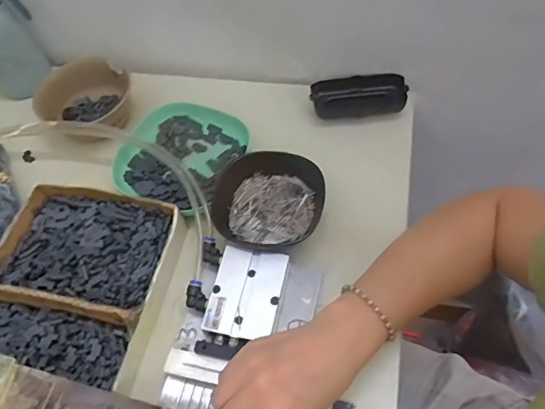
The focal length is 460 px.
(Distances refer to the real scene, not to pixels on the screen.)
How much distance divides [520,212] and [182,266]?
0.308m

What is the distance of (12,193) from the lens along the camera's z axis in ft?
1.651

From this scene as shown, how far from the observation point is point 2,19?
1.797ft

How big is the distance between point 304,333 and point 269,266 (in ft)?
0.315

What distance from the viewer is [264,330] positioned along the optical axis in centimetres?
39.4

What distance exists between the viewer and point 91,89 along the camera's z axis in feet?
1.927

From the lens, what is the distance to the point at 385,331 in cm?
34.3

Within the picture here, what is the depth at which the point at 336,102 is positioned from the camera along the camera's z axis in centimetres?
55.0

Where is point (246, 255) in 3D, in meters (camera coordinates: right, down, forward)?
(-0.025, 0.048, 0.432)

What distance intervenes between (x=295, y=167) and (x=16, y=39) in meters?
0.391

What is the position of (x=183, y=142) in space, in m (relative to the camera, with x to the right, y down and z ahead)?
(-0.105, -0.073, 0.547)

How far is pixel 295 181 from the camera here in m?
0.478

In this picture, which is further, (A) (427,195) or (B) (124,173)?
(A) (427,195)

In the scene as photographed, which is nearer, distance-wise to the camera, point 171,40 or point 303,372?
point 303,372

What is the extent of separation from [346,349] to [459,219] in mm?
145

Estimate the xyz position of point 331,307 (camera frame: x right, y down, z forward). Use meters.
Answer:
(0.044, 0.077, 0.348)

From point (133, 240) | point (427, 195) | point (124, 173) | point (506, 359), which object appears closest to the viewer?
point (133, 240)

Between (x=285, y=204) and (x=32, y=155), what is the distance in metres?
0.329

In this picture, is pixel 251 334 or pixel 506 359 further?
pixel 506 359

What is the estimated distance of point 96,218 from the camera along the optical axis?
47.1 cm

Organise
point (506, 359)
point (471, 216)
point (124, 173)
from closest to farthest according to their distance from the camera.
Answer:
point (471, 216) → point (124, 173) → point (506, 359)

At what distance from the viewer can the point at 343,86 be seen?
1.788 ft

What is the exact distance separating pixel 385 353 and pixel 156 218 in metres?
0.255
